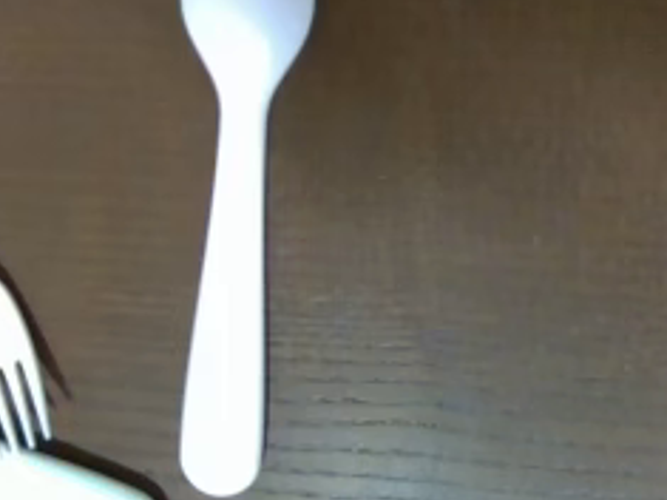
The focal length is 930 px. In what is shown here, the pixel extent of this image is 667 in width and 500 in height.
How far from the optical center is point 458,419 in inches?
9.66

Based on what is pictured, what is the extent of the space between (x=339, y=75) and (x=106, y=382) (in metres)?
0.103

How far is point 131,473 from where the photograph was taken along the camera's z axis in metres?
0.258

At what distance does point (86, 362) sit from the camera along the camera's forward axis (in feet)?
0.847

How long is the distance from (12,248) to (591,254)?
0.154 meters

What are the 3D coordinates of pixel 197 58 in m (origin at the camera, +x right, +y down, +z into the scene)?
(-0.034, -0.049, 0.251)

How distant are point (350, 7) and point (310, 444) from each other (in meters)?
0.116

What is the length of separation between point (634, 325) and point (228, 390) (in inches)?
4.34

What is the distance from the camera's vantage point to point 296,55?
247 mm

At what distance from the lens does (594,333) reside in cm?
23.9

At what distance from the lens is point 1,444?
0.257 m

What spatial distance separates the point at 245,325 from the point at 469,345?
0.197 feet

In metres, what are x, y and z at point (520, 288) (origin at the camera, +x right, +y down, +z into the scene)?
(0.050, 0.010, 0.242)

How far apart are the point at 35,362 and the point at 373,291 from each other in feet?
0.305

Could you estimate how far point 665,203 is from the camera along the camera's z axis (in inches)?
9.28

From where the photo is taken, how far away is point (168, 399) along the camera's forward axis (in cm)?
25.6

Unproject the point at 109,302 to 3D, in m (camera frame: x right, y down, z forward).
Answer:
(-0.059, 0.015, 0.257)

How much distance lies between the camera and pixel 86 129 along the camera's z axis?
25.6 centimetres
